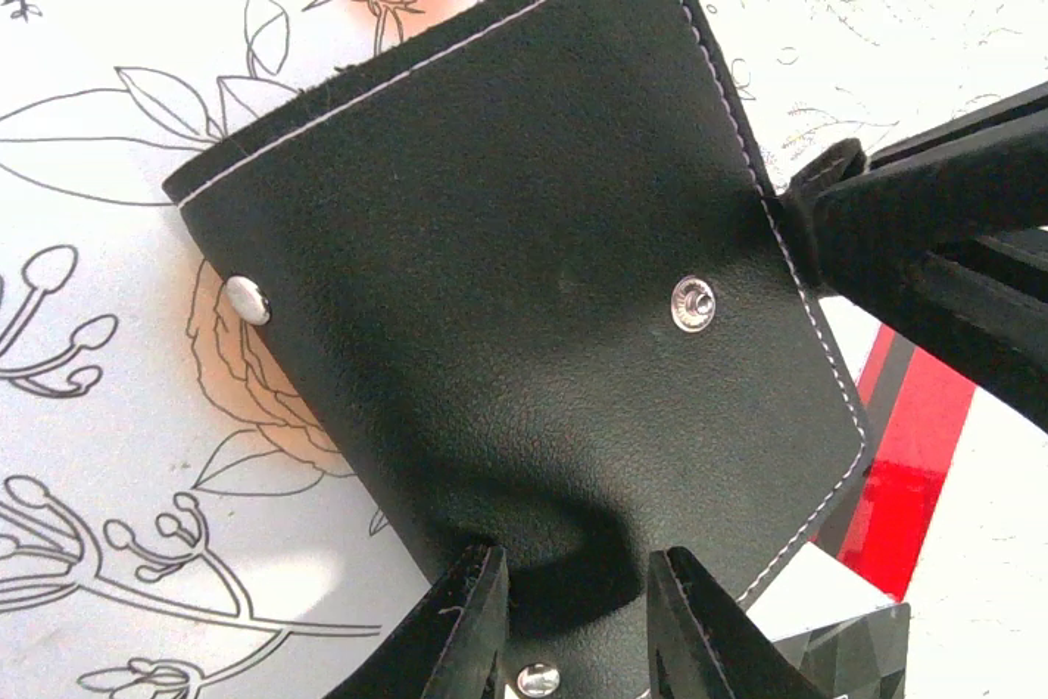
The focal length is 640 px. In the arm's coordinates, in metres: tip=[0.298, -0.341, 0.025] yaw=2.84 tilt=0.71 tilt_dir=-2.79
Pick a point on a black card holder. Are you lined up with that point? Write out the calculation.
Black card holder: pixel (467, 212)
Spot straight below the gripper: (565, 573)
Error right in the image ≈ -0.017 m
Error up in the image ≈ 0.053 m
Image right, in the arm's axes = (cos(yaw), sin(yaw)) = (cos(2.84), sin(2.84)) = (-0.955, 0.297)
Image up, in the arm's axes = (-sin(yaw), cos(yaw)) = (-0.297, -0.955)
Move = error right · image right + error up · image up = -0.017 · (-0.955, 0.297) + 0.053 · (-0.297, -0.955) = (0.000, -0.056) m
New position = tip + move = (0.298, -0.341) + (0.000, -0.056) = (0.298, -0.397) m
Distance to move = √(0.000² + (-0.056)²) = 0.056 m
Lined up (within 0.02 m)? 0.056 ≥ 0.02, so no
